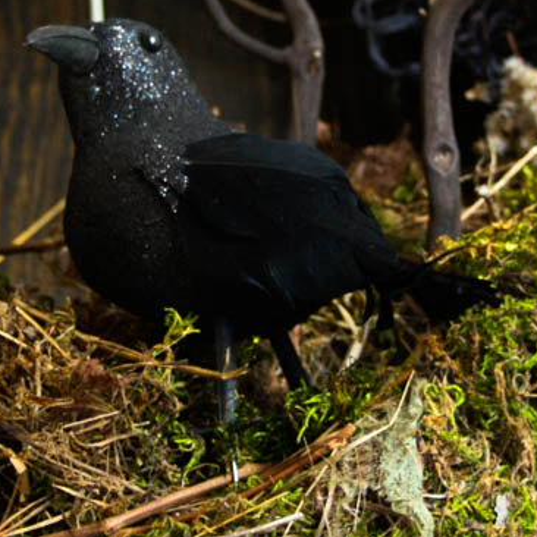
| depth to the black crow figurine | 521 mm. |
| closer: the surface at column 489, row 354 or the surface at column 3, row 163 | The surface at column 489, row 354. |
| distance from camera to the surface at column 285, row 241 | 518 mm. |
| lens-to-surface at column 220, row 210 distance | 520 mm. |
| Euclidean the surface at column 489, row 354–the black crow figurine near column 212, row 204 | 78 mm. |
| distance the surface at column 3, row 163 to the surface at column 285, row 241 | 223 mm. |
